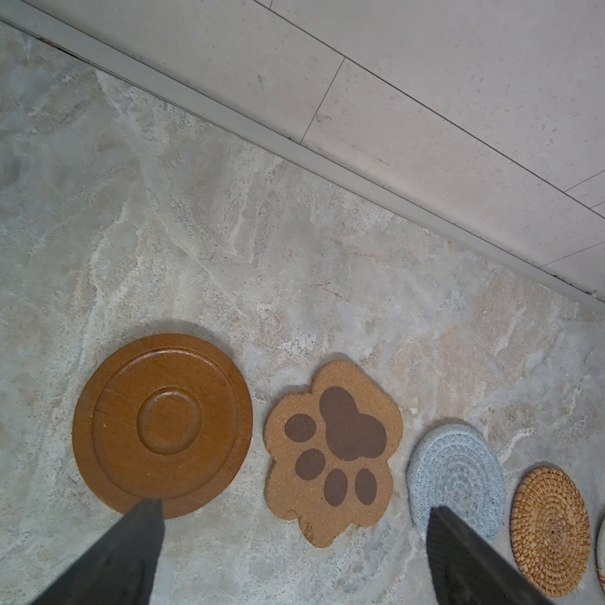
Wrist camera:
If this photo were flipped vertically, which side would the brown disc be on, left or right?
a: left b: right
a: left
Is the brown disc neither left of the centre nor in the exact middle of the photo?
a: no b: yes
a: no
